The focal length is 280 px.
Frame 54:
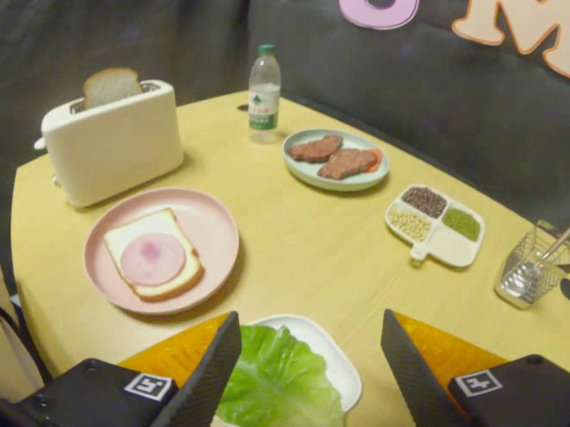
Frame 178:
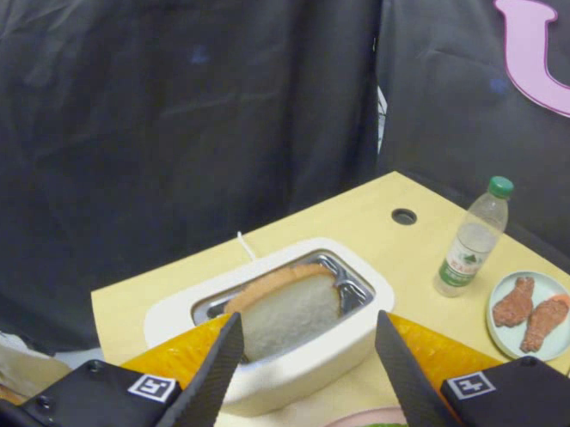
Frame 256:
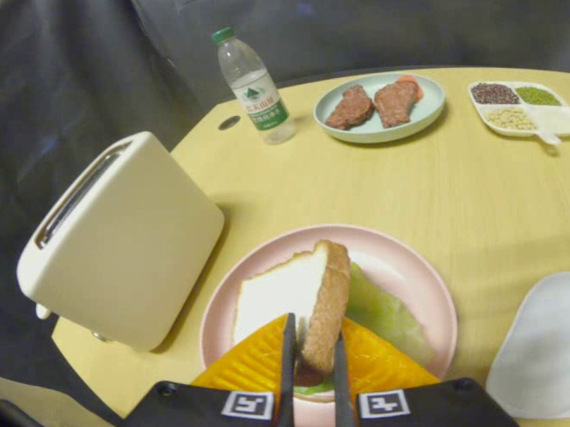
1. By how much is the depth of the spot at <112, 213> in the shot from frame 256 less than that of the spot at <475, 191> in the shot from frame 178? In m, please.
0.353m
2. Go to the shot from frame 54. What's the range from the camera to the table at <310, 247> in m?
about 0.381m
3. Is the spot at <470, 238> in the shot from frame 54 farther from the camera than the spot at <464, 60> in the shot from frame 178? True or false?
false
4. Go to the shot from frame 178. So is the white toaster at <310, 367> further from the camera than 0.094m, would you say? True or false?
true
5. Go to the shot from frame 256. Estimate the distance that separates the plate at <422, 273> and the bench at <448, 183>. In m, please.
about 0.133m
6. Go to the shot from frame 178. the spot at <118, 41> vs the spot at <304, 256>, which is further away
the spot at <118, 41>
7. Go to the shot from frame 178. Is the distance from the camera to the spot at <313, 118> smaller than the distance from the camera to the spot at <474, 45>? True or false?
false
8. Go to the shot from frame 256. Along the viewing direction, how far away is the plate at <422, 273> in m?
about 0.203m
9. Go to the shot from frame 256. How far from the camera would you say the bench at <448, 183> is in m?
about 0.269m
